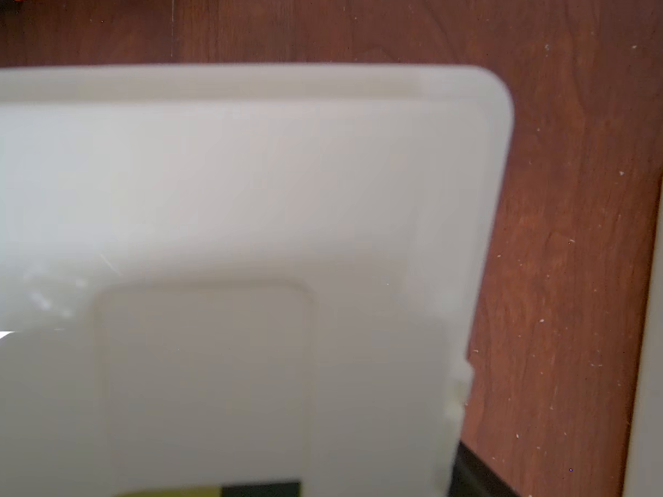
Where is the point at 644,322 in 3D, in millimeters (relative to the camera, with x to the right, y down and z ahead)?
(168, 37, 244)

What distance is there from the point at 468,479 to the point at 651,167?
0.224 m

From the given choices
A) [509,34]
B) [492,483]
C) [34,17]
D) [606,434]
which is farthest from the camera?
[606,434]

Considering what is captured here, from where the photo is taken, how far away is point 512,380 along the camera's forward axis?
0.765 feet

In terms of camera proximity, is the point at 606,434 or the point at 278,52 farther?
the point at 606,434

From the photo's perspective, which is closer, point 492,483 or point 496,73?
point 492,483

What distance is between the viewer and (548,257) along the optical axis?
8.95 inches

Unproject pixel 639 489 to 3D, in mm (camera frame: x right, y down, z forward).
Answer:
(162, 122, 242)

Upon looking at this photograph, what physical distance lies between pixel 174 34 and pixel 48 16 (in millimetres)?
64

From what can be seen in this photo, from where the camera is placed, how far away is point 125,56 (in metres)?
0.166

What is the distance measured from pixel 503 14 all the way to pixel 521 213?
0.317ft

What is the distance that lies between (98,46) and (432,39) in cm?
17.2

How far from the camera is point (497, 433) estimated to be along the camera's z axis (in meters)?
0.236

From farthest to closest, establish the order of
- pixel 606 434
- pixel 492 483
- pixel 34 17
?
pixel 606 434 → pixel 34 17 → pixel 492 483

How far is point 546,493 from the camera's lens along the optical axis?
0.247 meters

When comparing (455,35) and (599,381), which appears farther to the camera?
(599,381)

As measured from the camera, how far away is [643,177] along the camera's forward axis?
0.233m

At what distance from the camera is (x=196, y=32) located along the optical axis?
0.568 feet

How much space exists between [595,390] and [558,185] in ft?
0.365

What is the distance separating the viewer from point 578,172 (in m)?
0.224

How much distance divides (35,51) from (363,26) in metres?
0.168

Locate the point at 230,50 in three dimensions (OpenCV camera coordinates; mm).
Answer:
(-52, -95, 178)

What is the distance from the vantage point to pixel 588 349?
24.0cm
